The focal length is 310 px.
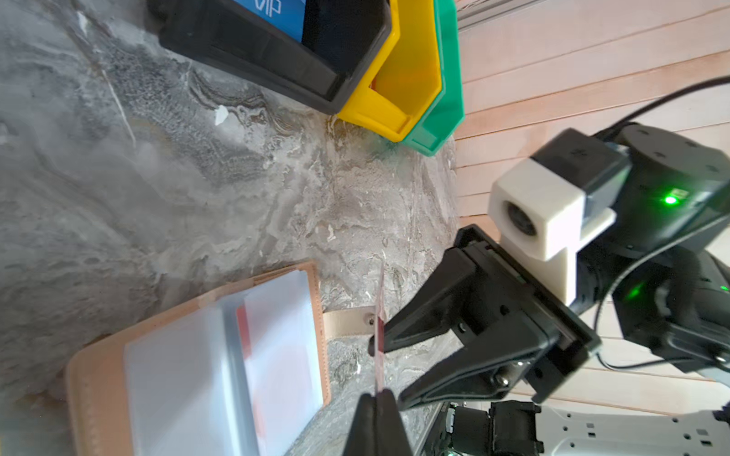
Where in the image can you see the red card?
(380,292)

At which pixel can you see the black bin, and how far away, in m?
(278, 59), 0.170 m

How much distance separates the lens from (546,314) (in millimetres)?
170

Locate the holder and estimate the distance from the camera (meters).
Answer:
(97,378), 0.117 meters

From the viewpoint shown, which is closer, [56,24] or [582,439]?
[56,24]

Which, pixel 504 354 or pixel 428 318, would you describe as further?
pixel 428 318

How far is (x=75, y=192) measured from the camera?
0.12 metres

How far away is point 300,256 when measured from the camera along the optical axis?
23.0 centimetres

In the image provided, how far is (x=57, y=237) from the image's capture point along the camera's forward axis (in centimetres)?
11.7

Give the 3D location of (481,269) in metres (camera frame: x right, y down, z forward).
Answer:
(0.074, 0.025, 0.190)

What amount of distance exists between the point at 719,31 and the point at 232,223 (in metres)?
0.89

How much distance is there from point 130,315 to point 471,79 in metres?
0.83

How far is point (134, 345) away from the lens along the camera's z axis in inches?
5.05

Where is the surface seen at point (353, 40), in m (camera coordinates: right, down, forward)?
(-0.007, -0.118, 0.210)

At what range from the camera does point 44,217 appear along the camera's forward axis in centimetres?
11.5

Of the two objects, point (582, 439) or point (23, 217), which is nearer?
point (23, 217)

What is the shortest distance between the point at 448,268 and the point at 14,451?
0.20 m

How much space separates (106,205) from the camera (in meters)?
0.13

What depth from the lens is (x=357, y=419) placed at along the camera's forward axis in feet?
0.26

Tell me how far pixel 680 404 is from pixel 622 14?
758 mm
